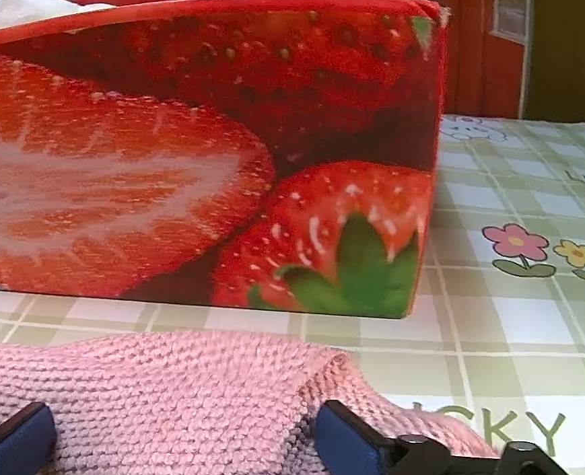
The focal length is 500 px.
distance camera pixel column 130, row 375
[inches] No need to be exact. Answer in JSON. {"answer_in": 5}
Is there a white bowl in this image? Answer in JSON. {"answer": false}
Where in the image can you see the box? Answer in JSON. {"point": [140, 163]}
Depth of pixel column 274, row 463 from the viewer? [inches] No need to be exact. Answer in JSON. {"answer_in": 4}
